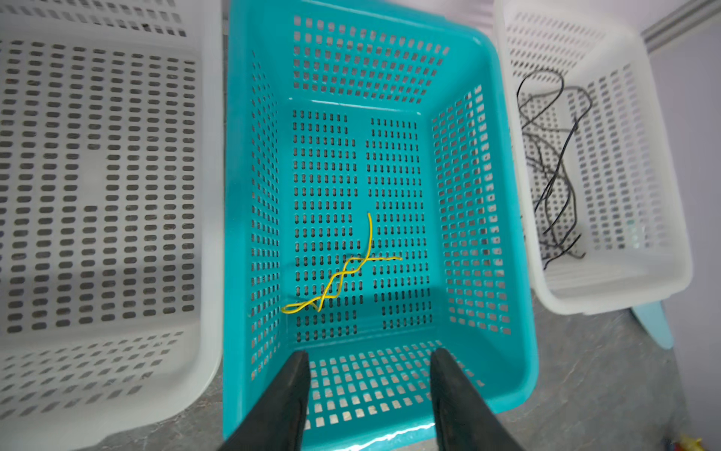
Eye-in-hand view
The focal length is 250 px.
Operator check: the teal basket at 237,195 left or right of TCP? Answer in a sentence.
To grasp the teal basket at 237,195, the jaws have to slide left.

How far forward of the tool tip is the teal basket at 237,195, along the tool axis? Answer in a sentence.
The gripper's remaining advance to be level with the teal basket at 237,195 is 112 mm.

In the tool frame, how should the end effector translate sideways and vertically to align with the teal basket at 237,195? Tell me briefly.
Move 90 mm left and 21 mm up.

